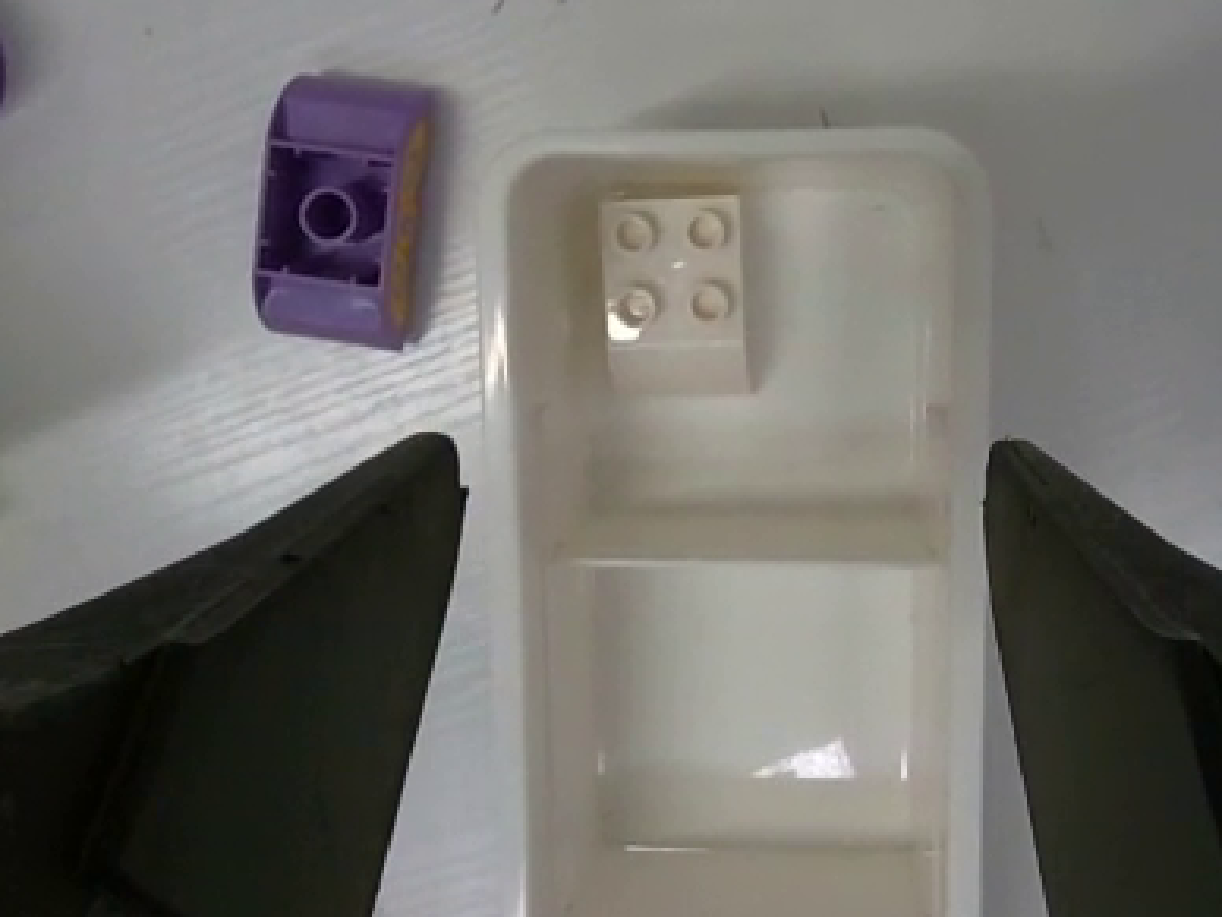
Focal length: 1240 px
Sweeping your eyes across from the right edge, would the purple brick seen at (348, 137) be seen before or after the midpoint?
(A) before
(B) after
(B) after
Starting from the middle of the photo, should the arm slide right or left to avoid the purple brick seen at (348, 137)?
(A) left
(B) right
(B) right
